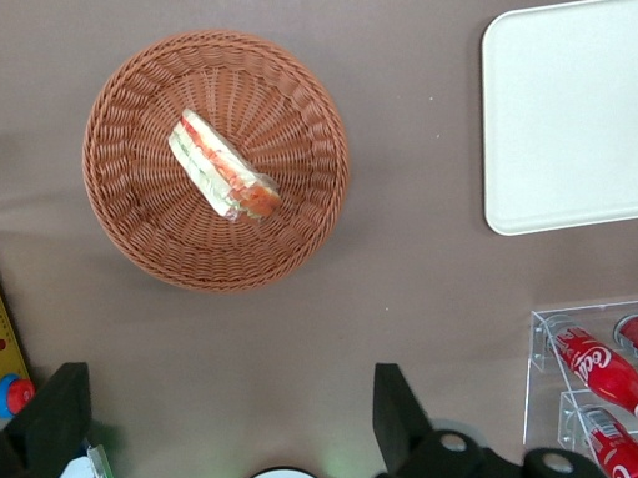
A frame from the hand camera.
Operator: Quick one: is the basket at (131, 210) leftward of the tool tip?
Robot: Yes.
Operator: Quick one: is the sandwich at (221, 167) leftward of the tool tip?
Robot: Yes.
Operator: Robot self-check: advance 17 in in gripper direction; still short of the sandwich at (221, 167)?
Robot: No.
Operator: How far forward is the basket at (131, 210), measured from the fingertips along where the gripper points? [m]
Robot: In the pointing direction, the distance still to close between the jaws and the basket at (131, 210) is 0.421 m.
